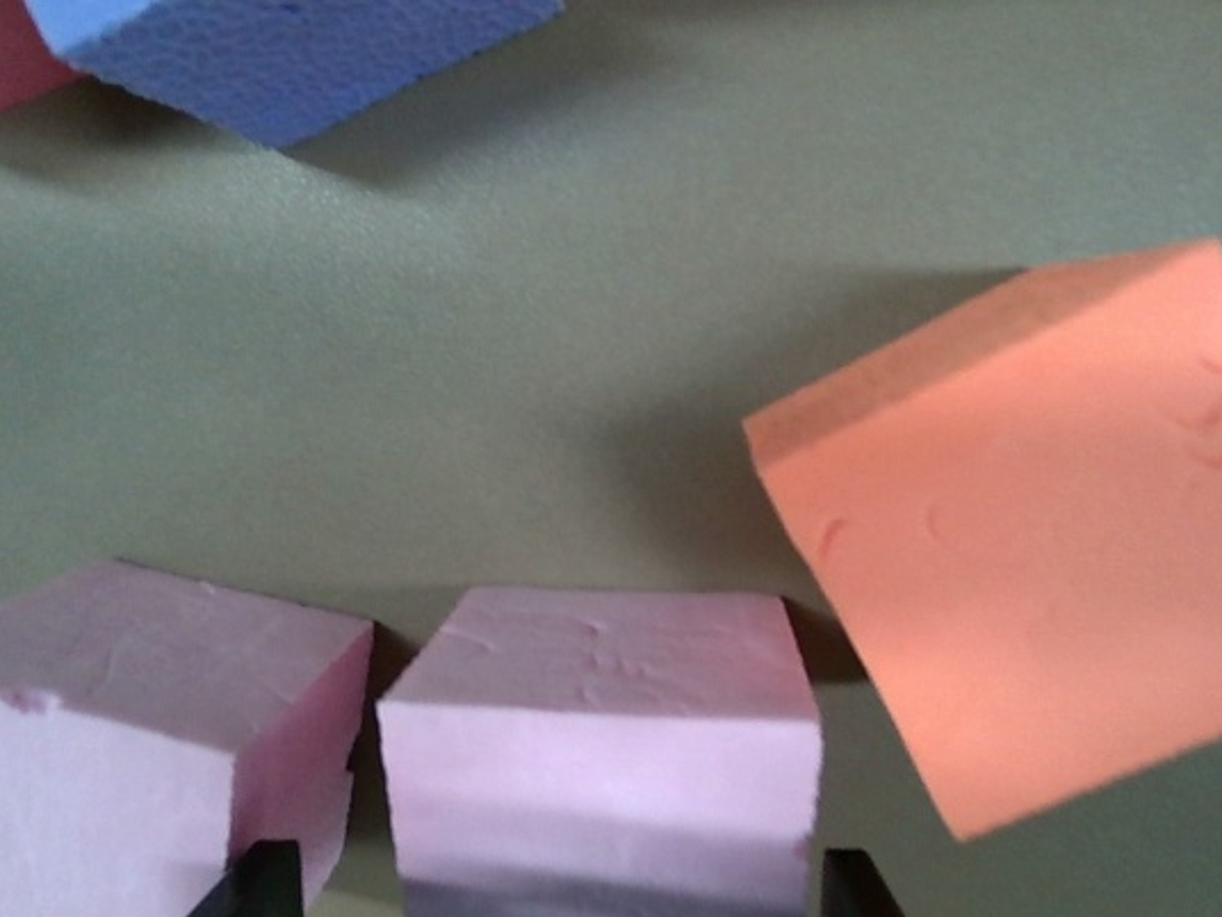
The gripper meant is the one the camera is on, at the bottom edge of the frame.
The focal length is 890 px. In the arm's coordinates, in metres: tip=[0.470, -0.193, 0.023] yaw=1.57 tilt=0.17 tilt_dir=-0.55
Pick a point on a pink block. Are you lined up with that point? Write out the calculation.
Pink block: pixel (603, 753)
Spot straight below the gripper: (562, 891)
Offset right in the image ≈ 0.011 m
Offset up in the image ≈ 0.042 m
Image right, in the arm's axes = (cos(yaw), sin(yaw)) = (cos(1.57), sin(1.57)) = (0.001, 1.000)
Image up, in the arm's axes = (-sin(yaw), cos(yaw)) = (-1.000, 0.001)
Move = offset right × image right + offset up × image up = 0.011 × (0.001, 1.000) + 0.042 × (-1.000, 0.001) = (-0.042, 0.011) m
Target = tip + move = (0.470, -0.193) + (-0.042, 0.011) = (0.428, -0.182) m
Length of the move = √((-0.042)² + 0.011²) = 0.043 m
Lined up (within 0.02 m)? 0.043 ≥ 0.02, so no
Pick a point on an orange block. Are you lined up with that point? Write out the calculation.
Orange block: pixel (1049, 507)
Spot straight below the gripper: (562, 891)
Offset right in the image ≈ 0.069 m
Offset up in the image ≈ 0.078 m
Image right, in the arm's axes = (cos(yaw), sin(yaw)) = (cos(1.57), sin(1.57)) = (0.001, 1.000)
Image up, in the arm's axes = (-sin(yaw), cos(yaw)) = (-1.000, 0.001)
Move = offset right × image right + offset up × image up = 0.069 × (0.001, 1.000) + 0.078 × (-1.000, 0.001) = (-0.078, 0.069) m
Target = tip + move = (0.470, -0.193) + (-0.078, 0.069) = (0.392, -0.124) m
Length of the move = √((-0.078)² + 0.069²) = 0.104 m
Lined up (within 0.02 m)? 0.104 ≥ 0.02, so no
